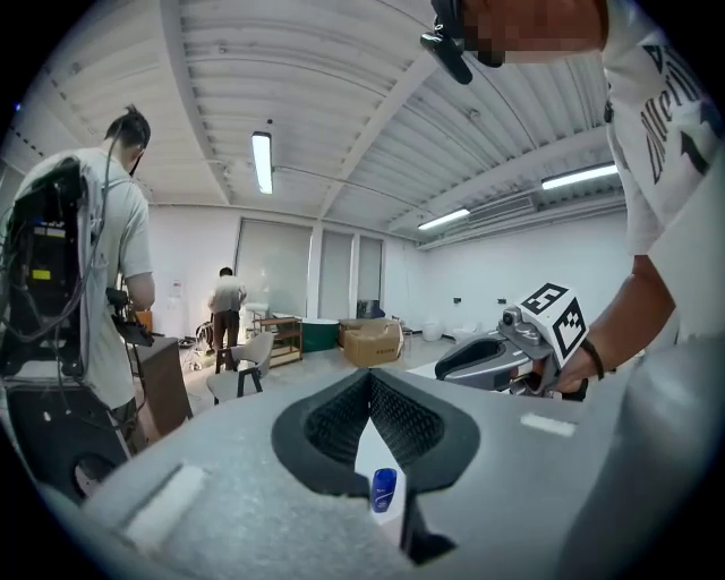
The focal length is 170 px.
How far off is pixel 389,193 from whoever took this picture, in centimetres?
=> Roughly 286.3 cm.
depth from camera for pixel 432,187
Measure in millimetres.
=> Somewhere near 2564 mm.
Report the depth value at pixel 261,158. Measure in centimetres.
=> Close to 148.0 cm.
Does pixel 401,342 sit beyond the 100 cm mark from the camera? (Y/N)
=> Y.
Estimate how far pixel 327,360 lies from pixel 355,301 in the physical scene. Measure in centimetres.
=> Close to 174.0 cm.
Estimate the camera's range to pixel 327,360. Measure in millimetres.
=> Pixel 327,360 sits about 2710 mm away.
